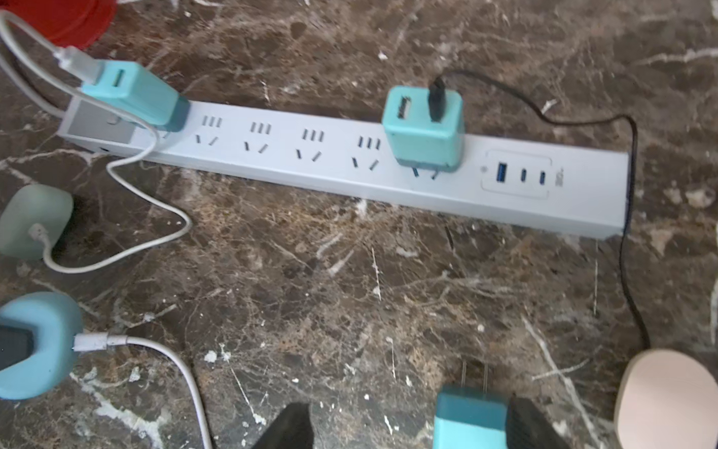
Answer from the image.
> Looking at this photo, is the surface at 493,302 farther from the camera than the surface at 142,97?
no
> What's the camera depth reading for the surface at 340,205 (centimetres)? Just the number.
26.2
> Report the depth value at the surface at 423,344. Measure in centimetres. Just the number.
22.1
